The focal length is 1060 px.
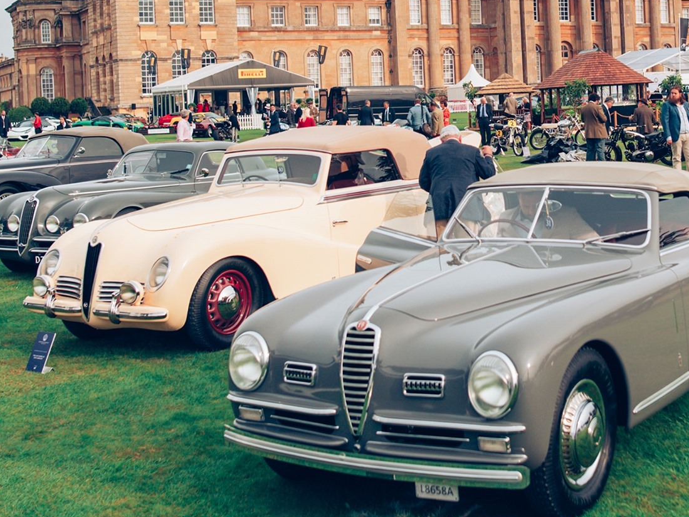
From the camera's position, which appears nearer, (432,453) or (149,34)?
(432,453)

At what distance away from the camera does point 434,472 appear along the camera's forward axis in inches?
176

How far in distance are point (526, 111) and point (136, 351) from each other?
33606 mm

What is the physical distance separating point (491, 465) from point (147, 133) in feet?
162

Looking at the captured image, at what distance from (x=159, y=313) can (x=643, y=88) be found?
36965 mm

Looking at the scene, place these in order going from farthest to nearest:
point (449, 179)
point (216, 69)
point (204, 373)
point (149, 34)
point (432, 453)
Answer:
point (149, 34) > point (216, 69) > point (449, 179) > point (204, 373) > point (432, 453)

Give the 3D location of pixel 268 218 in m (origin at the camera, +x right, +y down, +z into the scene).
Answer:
(-0.66, -0.35, 9.23)

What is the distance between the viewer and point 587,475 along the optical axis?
4.88 metres

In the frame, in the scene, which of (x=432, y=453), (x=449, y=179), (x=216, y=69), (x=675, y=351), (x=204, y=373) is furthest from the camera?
(x=216, y=69)

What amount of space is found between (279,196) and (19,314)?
10.6 feet

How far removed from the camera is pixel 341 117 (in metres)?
42.5

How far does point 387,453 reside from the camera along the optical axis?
182 inches

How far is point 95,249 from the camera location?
341 inches

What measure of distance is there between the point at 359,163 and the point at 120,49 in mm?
61337

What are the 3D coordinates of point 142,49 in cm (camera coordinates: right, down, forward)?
(-1291, -1339, 6909)

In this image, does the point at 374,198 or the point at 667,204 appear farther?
the point at 374,198

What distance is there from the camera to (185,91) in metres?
49.7

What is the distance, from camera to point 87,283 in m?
8.56

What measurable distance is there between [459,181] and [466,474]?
5.49 m

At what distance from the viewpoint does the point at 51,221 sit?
1259 centimetres

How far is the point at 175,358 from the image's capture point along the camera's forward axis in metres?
8.54

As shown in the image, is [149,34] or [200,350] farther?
[149,34]

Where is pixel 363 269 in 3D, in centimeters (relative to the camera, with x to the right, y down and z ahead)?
(17, 10, 926)
